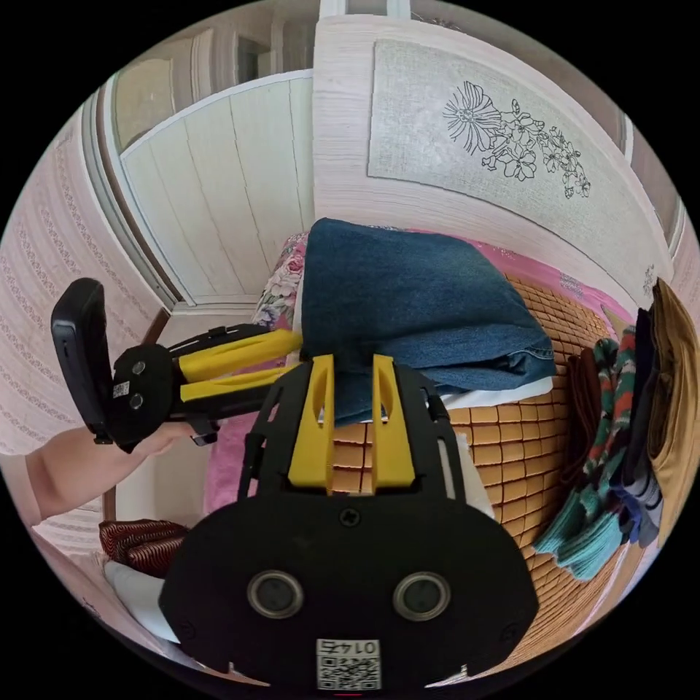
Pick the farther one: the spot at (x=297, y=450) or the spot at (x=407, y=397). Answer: The spot at (x=407, y=397) is further.
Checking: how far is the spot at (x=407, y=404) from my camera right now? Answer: That's 3 in.
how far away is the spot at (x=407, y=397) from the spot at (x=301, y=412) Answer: Estimated: 2 in.
